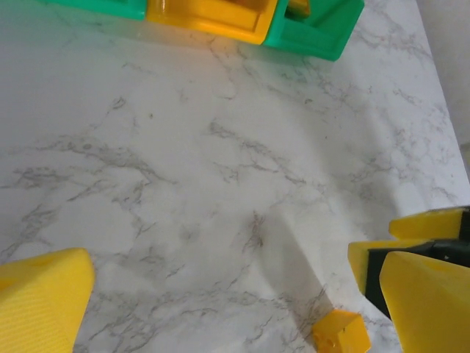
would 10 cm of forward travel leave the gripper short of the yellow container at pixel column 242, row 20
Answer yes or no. yes
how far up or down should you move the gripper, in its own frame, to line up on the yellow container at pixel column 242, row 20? up 6.7 cm
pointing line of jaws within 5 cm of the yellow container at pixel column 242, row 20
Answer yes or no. no
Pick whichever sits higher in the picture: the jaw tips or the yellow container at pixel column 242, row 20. the yellow container at pixel column 242, row 20
